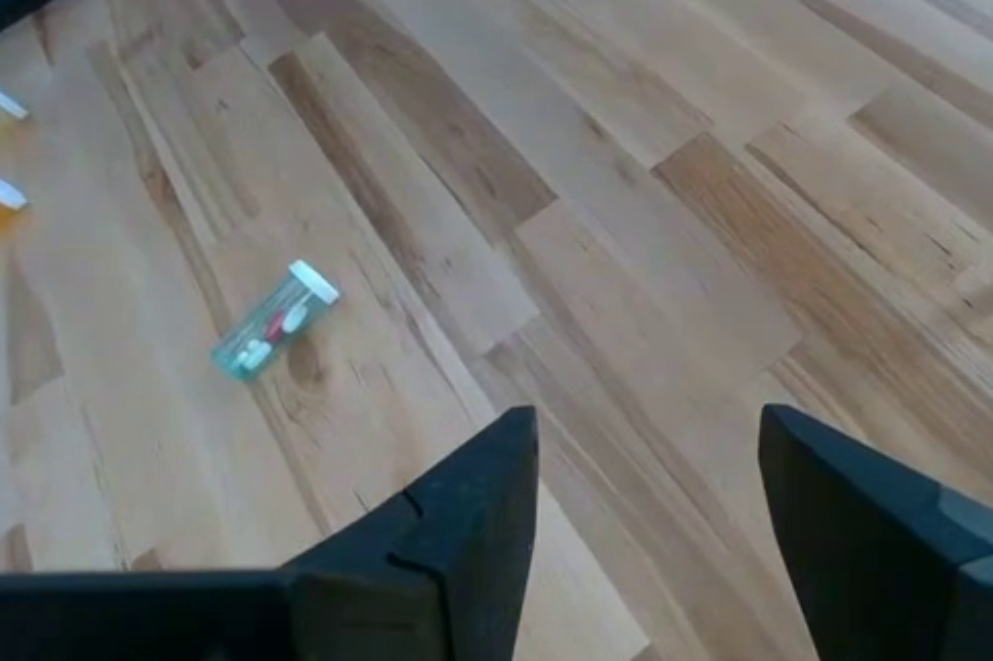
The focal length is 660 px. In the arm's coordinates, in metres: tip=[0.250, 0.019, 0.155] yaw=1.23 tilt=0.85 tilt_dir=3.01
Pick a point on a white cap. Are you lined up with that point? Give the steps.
White cap: at (304, 273)
Going straight down, the gripper lands at: (725, 558)
Gap right in the picture ≈ -0.194 m
Gap up in the picture ≈ 0.134 m
Picture right, in the arm's axes = (cos(yaw), sin(yaw)) = (cos(1.23), sin(1.23)) = (0.334, 0.942)
Picture up, in the arm's axes = (-sin(yaw), cos(yaw)) = (-0.942, 0.334)
Move = gap right * picture right + gap up * picture up = -0.194 * (0.334, 0.942) + 0.134 * (-0.942, 0.334) = (-0.191, -0.138) m
New position = tip + move = (0.250, 0.019) + (-0.191, -0.138) = (0.059, -0.119) m
Distance to move = sqrt((-0.191)^2 + (-0.138)^2) = 0.236 m
Lined up (within 0.02 m)? 0.236 >= 0.02, so no
